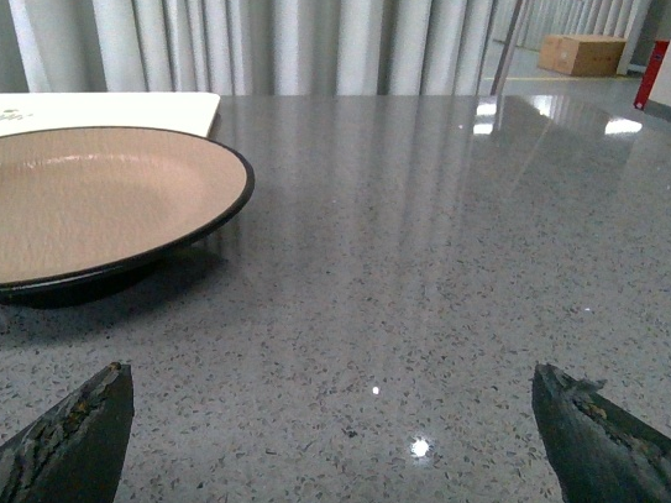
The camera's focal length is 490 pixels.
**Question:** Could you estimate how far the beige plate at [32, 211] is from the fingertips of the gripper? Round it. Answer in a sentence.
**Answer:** The beige plate at [32, 211] is 28 centimeters away.

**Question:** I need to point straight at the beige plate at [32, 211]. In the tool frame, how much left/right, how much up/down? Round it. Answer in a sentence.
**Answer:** Move 17 centimeters left and 6 centimeters down.

